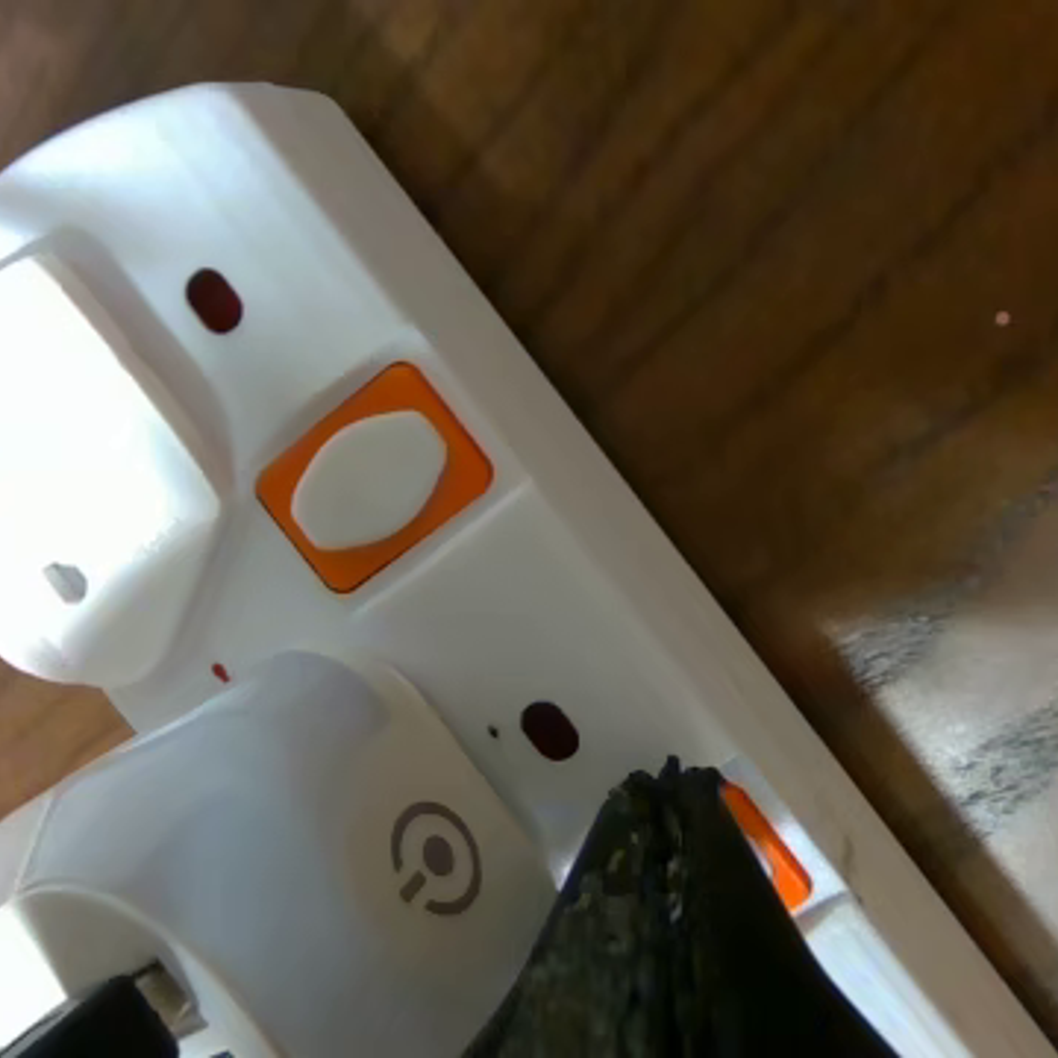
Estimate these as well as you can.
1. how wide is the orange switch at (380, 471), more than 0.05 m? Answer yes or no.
No.
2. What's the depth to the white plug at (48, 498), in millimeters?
~103 mm.
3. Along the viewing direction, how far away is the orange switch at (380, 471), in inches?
~3.7 in.
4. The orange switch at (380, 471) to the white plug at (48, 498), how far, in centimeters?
~3.9 cm.
